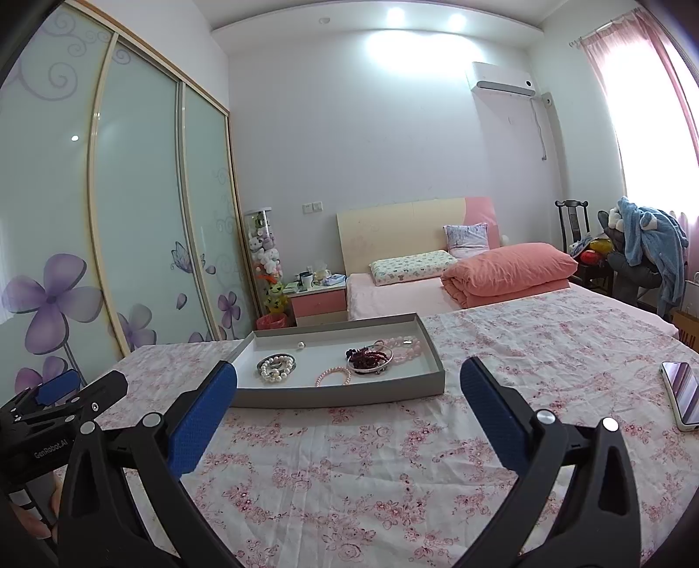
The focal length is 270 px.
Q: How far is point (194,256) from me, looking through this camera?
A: 152.7 cm
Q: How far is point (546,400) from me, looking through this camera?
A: 22.8 cm
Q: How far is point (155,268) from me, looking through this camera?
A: 115.5 cm
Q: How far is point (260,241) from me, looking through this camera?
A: 217.9 cm
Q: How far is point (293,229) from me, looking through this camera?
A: 237.8 cm
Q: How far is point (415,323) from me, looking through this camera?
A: 48.1 cm
